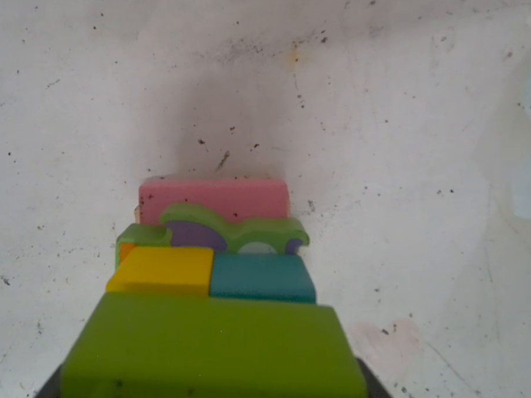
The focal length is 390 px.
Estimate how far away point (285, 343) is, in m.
0.086
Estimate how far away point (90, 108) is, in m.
0.202
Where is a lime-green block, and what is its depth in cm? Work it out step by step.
Position in the image: (215, 391)
Opposite edges: (61, 389), (365, 389)
Size in the image = 365 - 61 = 304 px
Actual size: about 6.0 cm
Distance from the camera = focal length * actual size / size in the image = 390 * 6.0 / 304 = 7.7 cm
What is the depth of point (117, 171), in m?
0.205
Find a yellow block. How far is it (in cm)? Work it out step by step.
Position in the image: (160, 269)
Opposite edges: (118, 267), (211, 273)
Size in the image = sqrt((211 - 118)^2 + (273 - 267)^2) = 93 px
Actual size: about 2.9 cm
Distance from the camera = focal length * actual size / size in the image = 390 * 2.9 / 93 = 12.2 cm
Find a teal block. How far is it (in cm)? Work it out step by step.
Position in the image: (250, 276)
Opposite edges: (211, 273), (311, 279)
Size in the image = sqrt((311 - 211)^2 + (279 - 273)^2) = 100 px
Actual size: about 3.1 cm
Distance from the camera = focal length * actual size / size in the image = 390 * 3.1 / 100 = 12.1 cm
